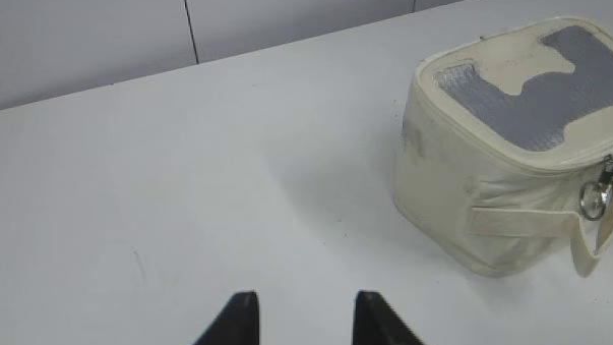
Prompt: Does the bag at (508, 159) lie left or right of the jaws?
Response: The answer is right.

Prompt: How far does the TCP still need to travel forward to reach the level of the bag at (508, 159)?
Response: 0.222 m from the fingertips.

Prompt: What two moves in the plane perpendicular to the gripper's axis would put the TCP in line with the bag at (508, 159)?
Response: The gripper should go 0.139 m right and 0.025 m down.

